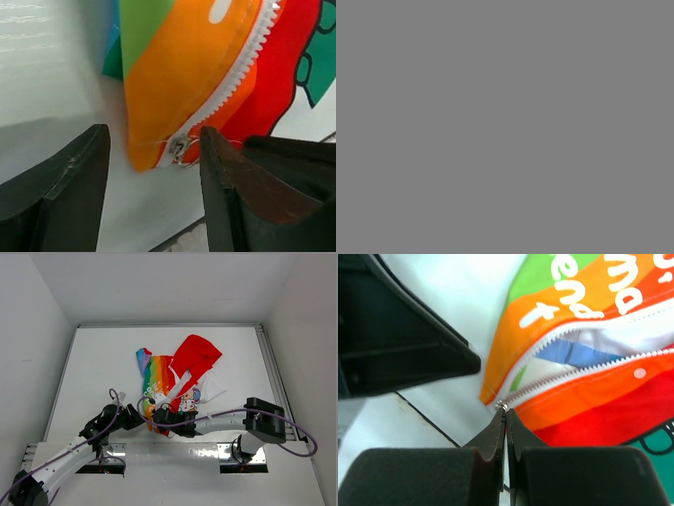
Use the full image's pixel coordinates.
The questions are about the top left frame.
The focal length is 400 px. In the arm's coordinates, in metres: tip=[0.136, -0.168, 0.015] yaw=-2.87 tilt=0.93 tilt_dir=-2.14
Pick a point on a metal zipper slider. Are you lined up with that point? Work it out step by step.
Metal zipper slider: at (178, 145)
Going straight down, the gripper lands at: (100, 110)
Error right in the image: about 0.041 m
Error up in the image: about -0.029 m
Image right, in the arm's axes = (cos(yaw), sin(yaw)) = (cos(-2.87), sin(-2.87)) = (-0.963, -0.268)
Image up, in the arm's axes = (-sin(yaw), cos(yaw)) = (0.268, -0.963)
Move = error right * image right + error up * image up = 0.041 * (-0.963, -0.268) + (-0.029) * (0.268, -0.963) = (-0.047, 0.017) m
New position = tip + move = (0.136, -0.168) + (-0.047, 0.017) = (0.089, -0.151) m
Distance to move = sqrt((-0.047)^2 + 0.017^2) = 0.050 m
Lined up (within 0.02 m)? 0.050 >= 0.02, so no
